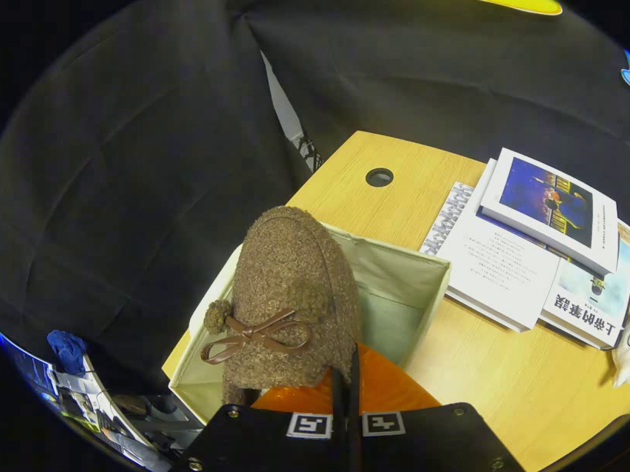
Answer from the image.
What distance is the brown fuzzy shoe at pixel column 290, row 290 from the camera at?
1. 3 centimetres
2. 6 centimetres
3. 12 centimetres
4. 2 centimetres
3.
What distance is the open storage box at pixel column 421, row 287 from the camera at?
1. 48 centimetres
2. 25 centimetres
2.
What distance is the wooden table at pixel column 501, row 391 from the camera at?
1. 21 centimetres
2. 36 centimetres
1.
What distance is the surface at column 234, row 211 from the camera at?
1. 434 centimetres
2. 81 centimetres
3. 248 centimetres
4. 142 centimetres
2.
